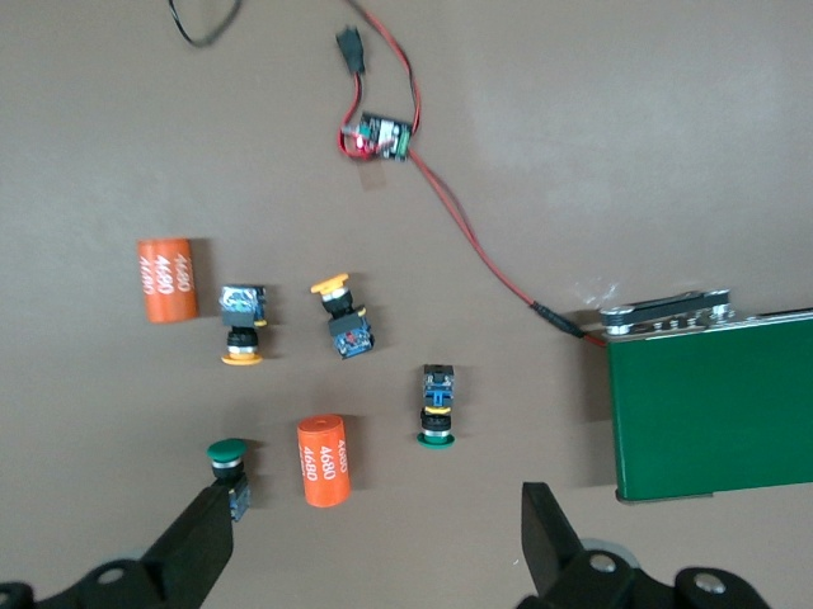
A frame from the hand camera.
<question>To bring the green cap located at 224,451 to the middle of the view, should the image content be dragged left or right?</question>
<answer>Right</answer>
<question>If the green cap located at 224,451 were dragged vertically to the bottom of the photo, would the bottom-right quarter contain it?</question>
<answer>No</answer>
